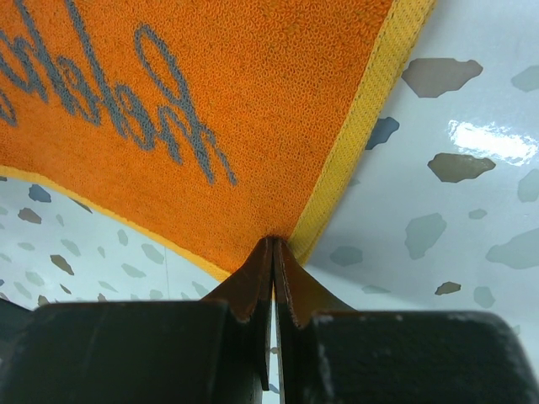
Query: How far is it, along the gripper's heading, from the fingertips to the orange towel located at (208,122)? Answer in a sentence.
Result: In the gripper's forward direction, the gap from the tips to the orange towel located at (208,122) measures 0.024 metres.
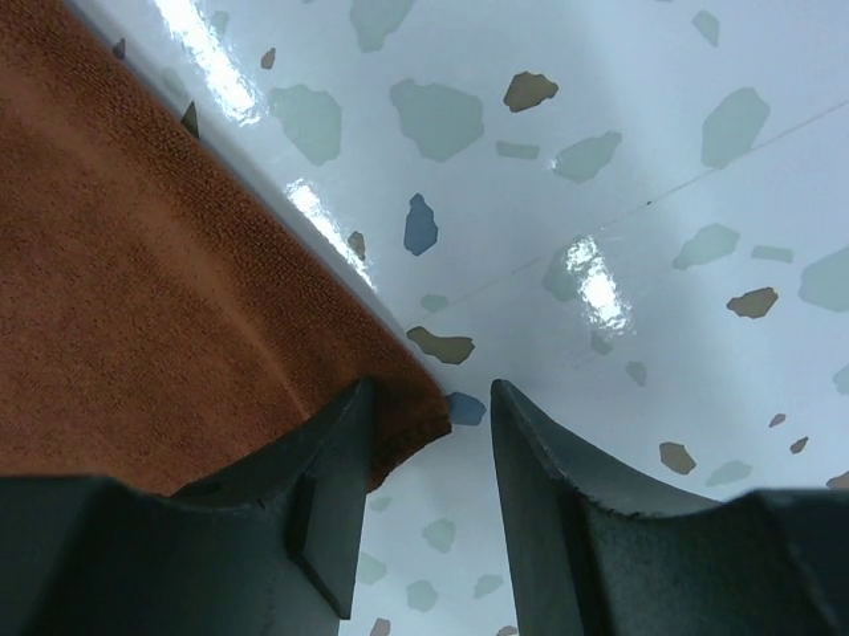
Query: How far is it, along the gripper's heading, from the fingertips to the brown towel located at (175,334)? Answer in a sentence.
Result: In the gripper's forward direction, the gap from the tips to the brown towel located at (175,334) measures 0.012 metres.
